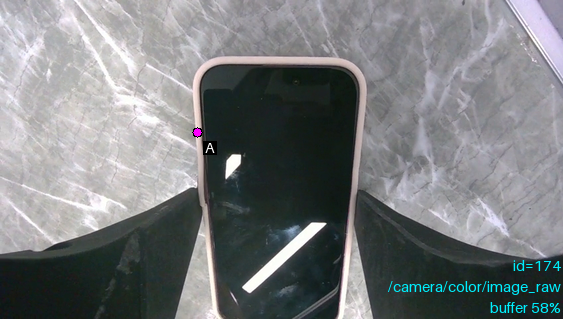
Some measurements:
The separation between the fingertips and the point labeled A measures two inches.
